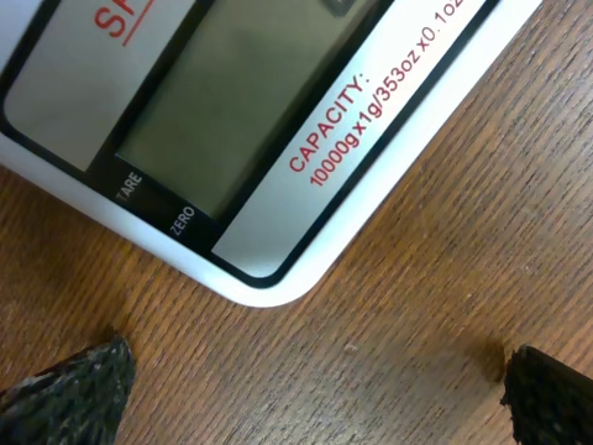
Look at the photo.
Is point x=552, y=40 less than 30 mm away from where the picture was taken? (Y/N) -> N
Does point x=0, y=66 appear closer to the camera than point x=421, y=397 in this picture? (Y/N) -> Y
Tell which is farther away: point x=26, y=160 or point x=120, y=330. Tell me briefly. -> Between point x=26, y=160 and point x=120, y=330, the object deeper in the scene is point x=120, y=330.
Is the camera more than 120 mm away from point x=541, y=74? (Y/N) -> N
Guess how far point x=536, y=137 is from the lens. (in millimetres) Tell me briefly. -> The camera is separated from point x=536, y=137 by 84 mm.
